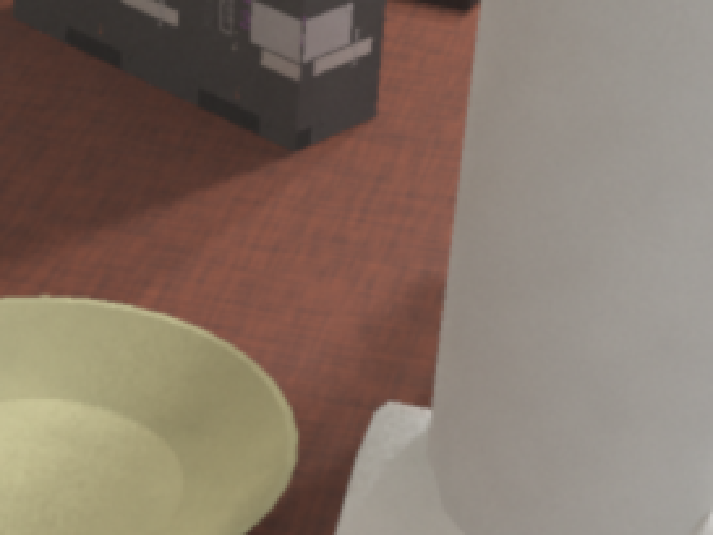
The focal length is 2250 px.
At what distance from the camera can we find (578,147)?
501mm

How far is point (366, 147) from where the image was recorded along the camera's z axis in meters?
1.03

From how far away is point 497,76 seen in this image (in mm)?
511

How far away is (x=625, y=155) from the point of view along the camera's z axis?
1.634 feet

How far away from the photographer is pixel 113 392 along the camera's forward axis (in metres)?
0.83

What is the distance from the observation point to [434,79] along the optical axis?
1101 millimetres

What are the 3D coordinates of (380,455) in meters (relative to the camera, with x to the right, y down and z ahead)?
(0.006, 0.047, 0.566)

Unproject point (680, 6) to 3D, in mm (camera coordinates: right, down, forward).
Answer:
(69, -56, 485)

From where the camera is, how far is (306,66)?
39.56 inches

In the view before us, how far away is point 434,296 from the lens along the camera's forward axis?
3.025ft

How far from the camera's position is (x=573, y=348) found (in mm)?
518
